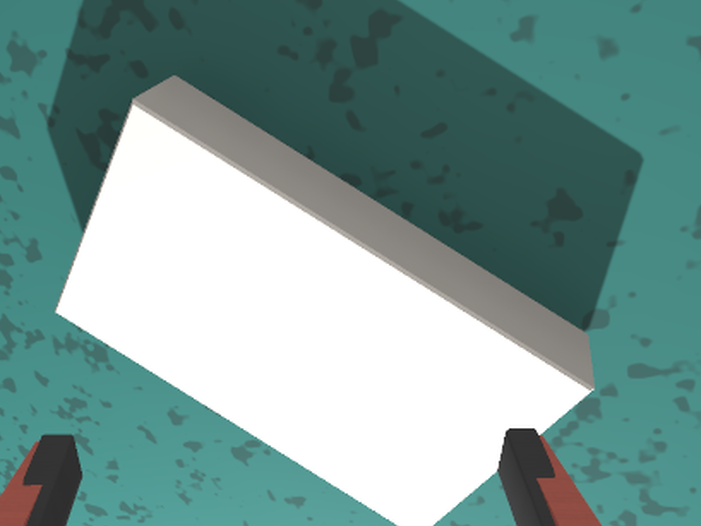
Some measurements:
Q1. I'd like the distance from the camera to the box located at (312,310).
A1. 16 cm

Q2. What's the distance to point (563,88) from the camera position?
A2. 14 cm

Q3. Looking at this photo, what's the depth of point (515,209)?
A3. 16 cm

